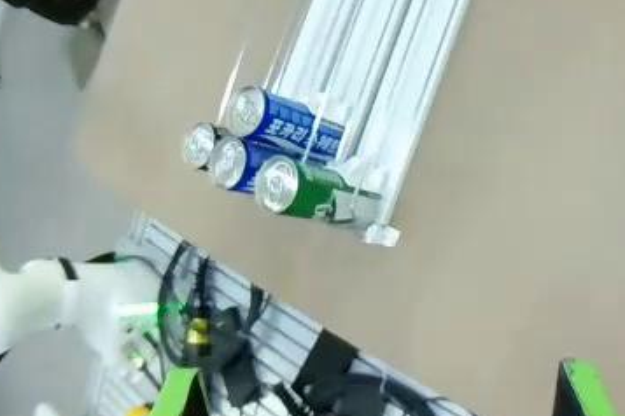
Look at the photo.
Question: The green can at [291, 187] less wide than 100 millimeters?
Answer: Yes.

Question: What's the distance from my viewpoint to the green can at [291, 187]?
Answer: Its depth is about 0.548 meters.

